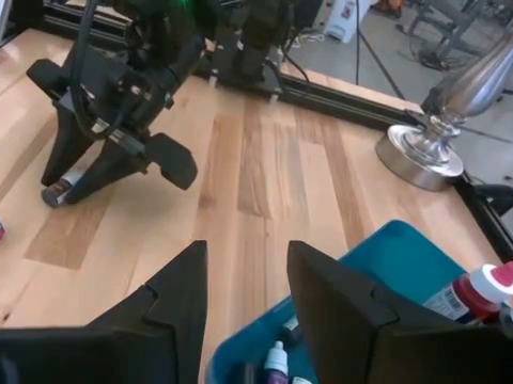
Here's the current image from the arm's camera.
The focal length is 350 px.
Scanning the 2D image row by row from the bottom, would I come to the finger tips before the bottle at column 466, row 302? No.
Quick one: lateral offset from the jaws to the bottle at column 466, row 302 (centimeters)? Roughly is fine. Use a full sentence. Compared with the fingertips, the bottle at column 466, row 302 sits off to the side by 19 cm to the right.
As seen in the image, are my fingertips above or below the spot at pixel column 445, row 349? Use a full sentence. In the image, the fingertips are above the spot at pixel column 445, row 349.
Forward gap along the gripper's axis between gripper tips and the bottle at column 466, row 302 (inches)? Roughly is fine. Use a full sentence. Counting only the direction the gripper points, the bottle at column 466, row 302 is ahead of the jaw tips by 5 in.
